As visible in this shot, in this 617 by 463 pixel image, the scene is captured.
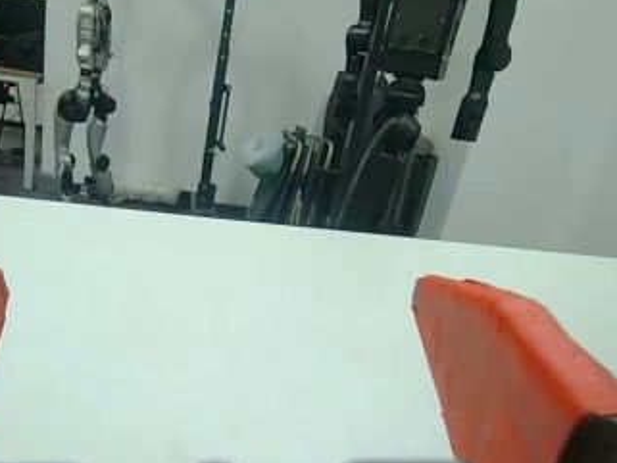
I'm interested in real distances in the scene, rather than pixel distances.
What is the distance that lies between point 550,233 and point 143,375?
281.9 centimetres

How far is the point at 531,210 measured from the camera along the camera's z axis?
285.8 cm

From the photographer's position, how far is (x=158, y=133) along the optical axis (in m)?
3.170

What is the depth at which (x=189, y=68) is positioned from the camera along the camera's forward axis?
10.275 ft

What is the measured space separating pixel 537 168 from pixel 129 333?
2690 mm

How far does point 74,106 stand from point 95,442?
2.904 meters

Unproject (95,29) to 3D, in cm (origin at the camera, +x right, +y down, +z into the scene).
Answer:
(-103.0, -96.7, 287.8)

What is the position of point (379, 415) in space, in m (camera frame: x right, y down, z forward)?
(0.041, 0.105, 0.329)

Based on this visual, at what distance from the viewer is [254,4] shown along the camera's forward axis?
314.3 cm

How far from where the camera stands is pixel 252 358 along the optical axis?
384 millimetres

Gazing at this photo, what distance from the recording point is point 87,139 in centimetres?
290.8

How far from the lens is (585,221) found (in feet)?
9.495

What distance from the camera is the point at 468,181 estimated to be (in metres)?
2.802

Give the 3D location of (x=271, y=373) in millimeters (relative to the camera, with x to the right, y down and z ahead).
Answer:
(-22, 90, 363)

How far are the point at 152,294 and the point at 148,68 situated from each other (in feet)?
9.365

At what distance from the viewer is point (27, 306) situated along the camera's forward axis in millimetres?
424

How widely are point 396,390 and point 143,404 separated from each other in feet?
0.516
